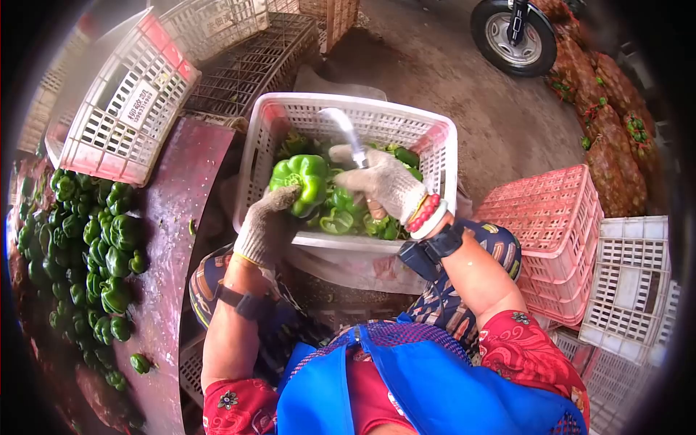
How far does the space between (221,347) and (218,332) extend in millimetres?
21

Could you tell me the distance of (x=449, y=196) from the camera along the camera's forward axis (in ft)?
1.638

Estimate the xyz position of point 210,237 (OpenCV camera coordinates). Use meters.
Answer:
(-0.478, 0.029, 0.681)

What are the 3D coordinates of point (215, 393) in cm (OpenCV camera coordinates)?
(-17.1, 21.5, 19.4)

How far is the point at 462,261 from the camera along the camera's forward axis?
0.913 feet

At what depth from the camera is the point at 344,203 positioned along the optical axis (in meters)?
0.632

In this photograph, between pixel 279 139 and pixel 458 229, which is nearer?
pixel 458 229

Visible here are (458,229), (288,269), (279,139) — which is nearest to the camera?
(458,229)

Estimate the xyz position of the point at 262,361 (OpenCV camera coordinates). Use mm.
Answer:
(-139, 220, 307)

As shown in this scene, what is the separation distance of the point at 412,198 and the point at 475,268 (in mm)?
132

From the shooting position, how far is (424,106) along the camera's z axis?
2.564ft

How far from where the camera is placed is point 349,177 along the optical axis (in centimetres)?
29.5

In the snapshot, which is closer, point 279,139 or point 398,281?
point 279,139

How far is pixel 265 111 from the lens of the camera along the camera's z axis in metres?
0.489

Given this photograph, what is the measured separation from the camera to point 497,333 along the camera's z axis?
20.8cm

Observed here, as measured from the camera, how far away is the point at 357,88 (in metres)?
0.719

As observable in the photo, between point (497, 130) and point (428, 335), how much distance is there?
0.990 m

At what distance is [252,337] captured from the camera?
0.282 meters

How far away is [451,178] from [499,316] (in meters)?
0.368

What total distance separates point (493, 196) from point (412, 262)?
26.12 inches

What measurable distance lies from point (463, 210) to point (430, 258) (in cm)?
59.8

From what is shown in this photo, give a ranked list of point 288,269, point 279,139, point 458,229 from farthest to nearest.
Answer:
point 288,269 > point 279,139 > point 458,229
